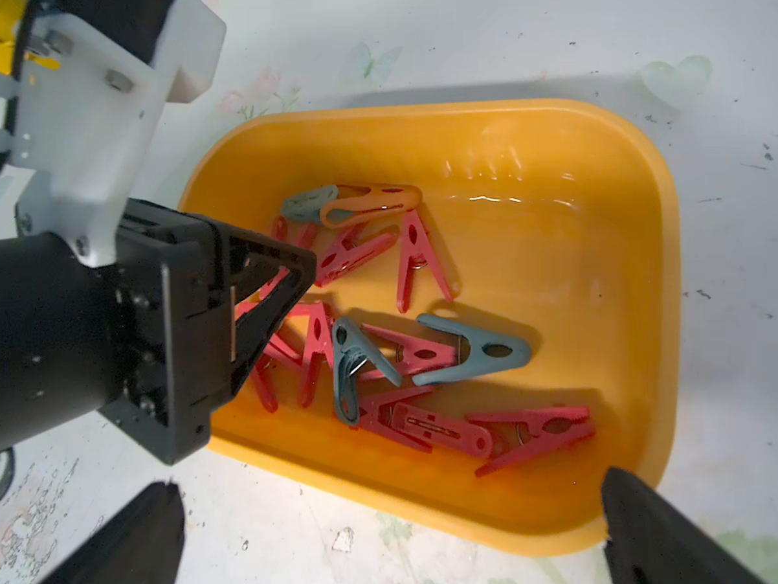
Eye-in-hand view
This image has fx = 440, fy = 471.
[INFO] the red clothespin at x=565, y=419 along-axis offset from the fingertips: 9 centimeters
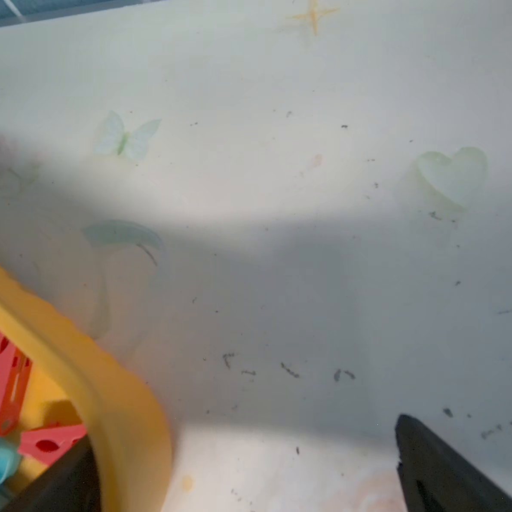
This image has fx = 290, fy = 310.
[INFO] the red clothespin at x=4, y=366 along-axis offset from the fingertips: 5 centimeters
